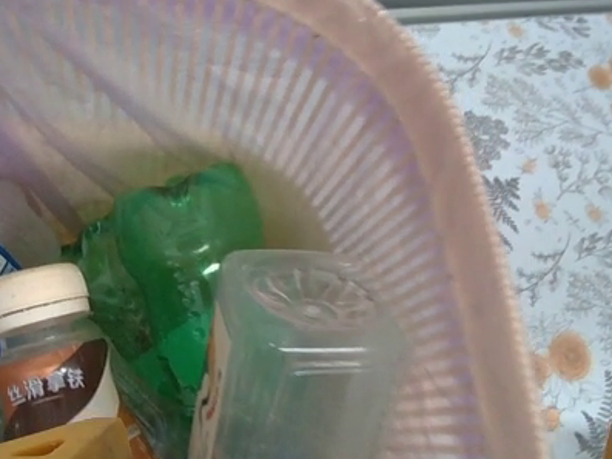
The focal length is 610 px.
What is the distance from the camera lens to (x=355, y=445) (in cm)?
19.6

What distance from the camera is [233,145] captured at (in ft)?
0.838

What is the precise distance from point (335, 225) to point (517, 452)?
121mm

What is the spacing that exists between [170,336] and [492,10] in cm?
52.7

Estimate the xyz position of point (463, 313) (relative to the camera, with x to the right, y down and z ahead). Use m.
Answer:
(0.044, 0.024, 0.169)

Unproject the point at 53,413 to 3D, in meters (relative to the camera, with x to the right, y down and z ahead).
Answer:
(-0.080, 0.059, 0.201)

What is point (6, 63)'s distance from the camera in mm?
210

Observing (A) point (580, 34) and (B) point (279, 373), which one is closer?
(B) point (279, 373)

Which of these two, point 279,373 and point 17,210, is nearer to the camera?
point 279,373

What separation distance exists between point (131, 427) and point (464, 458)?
0.387 feet

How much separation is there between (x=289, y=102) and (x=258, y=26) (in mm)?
34

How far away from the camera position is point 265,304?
0.623 ft

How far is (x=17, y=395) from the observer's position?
201mm

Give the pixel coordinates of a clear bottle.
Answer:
[285, 419]

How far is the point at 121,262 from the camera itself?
28.9cm

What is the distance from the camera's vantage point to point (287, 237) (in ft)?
0.932

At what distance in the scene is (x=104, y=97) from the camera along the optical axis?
0.755 feet

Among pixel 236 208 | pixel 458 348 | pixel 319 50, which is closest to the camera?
pixel 458 348

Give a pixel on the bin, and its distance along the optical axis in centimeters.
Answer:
(470, 234), 16.6 centimeters
